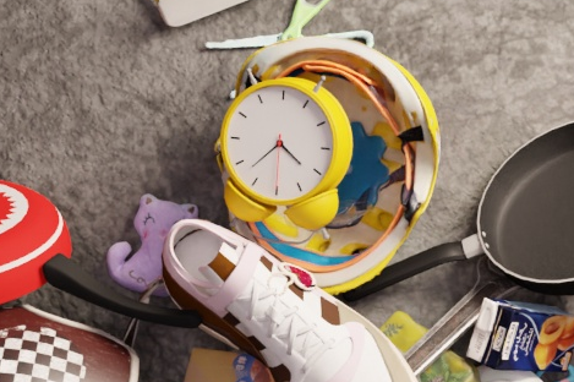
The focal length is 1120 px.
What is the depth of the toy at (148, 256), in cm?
111.8
